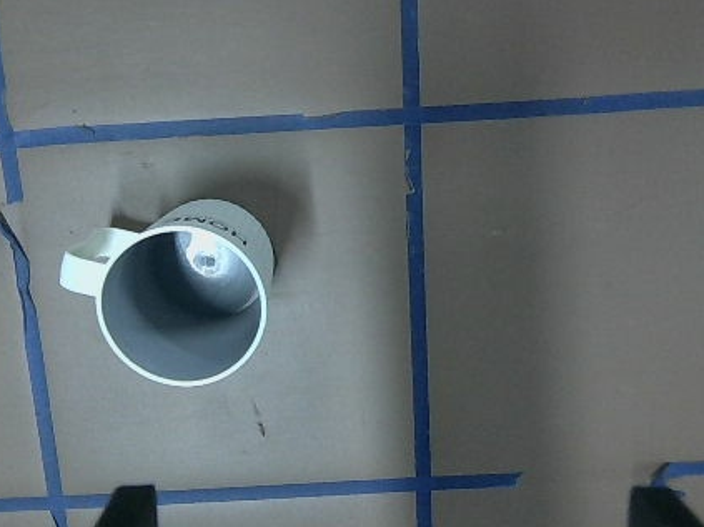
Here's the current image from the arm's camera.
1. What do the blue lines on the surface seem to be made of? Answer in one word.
Tape
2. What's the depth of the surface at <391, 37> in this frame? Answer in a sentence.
I'd say 44.2 cm.
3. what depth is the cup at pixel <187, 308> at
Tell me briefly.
Roughly 46.9 cm from the viewpoint.
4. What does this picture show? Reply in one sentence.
A white mug with a handle sits on a grayish-brown surface marked with strips of blue tape, with dark gripper tips at the bottom edge.
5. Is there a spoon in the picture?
No, there is no spoon in view.
